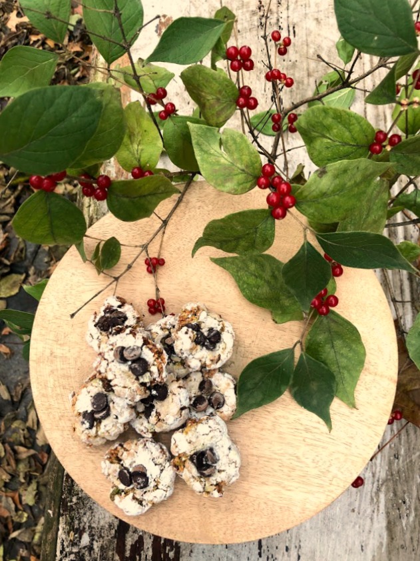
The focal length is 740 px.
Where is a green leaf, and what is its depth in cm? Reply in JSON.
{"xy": [363, 250], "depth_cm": 51.2}
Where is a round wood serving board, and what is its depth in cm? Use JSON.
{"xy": [259, 435], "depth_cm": 62.4}
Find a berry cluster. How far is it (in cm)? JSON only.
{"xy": [46, 181], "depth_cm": 52.8}
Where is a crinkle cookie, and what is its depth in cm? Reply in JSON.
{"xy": [206, 456], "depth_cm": 59.1}
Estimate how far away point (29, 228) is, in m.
0.539
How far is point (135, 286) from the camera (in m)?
0.662
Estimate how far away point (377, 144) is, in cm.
58.0
